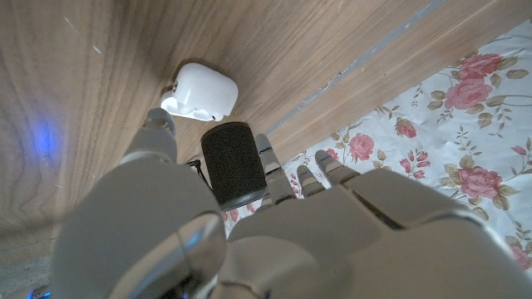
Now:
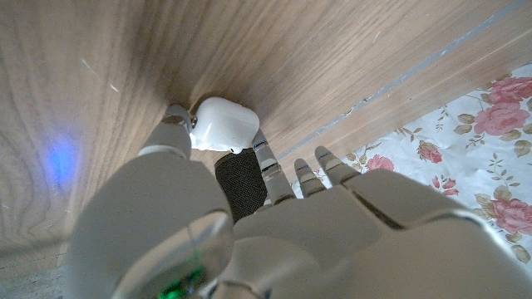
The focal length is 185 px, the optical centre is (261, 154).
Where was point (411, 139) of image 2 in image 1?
[390, 117]
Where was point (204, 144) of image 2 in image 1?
[186, 107]
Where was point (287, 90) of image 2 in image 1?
[262, 59]
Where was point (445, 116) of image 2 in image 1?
[419, 93]
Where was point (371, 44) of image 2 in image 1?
[337, 14]
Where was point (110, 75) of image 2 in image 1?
[92, 35]
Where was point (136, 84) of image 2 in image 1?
[118, 46]
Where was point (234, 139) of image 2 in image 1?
[214, 104]
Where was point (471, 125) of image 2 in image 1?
[442, 101]
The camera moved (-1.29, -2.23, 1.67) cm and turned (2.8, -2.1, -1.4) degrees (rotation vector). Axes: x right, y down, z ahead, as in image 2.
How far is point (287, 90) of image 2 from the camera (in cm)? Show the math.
In image 1: (262, 59)
Lens distortion: small, but non-square pixels can throw off triangulation
Estimated depth ≈ 16.3 cm
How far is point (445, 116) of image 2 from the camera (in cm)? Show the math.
In image 1: (419, 93)
Lens distortion: small, but non-square pixels can throw off triangulation
Estimated depth ≈ 37.6 cm
